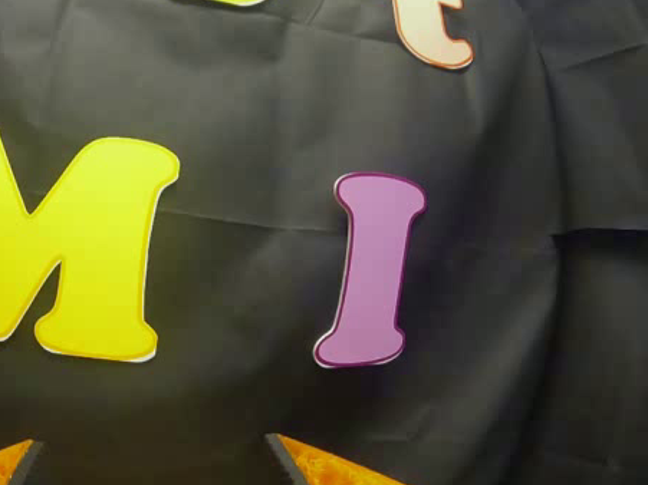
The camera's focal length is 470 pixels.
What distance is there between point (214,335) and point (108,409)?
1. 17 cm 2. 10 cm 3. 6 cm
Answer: 1. 17 cm
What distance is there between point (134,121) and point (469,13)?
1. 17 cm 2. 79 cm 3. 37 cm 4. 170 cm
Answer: 2. 79 cm
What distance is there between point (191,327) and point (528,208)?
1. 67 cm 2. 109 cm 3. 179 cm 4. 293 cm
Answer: 1. 67 cm
